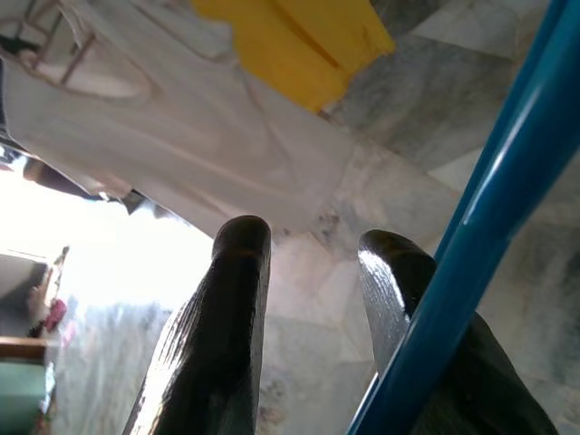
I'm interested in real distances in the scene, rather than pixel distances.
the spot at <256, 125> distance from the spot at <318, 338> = 539 millimeters
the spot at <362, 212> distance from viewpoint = 955 millimeters
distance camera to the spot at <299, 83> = 921 millimeters
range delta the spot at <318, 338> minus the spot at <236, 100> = 242 millimeters
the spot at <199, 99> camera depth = 644 millimeters
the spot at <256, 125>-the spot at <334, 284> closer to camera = the spot at <256, 125>
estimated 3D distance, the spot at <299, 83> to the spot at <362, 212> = 364 millimeters
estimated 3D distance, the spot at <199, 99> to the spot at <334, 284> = 553 millimeters
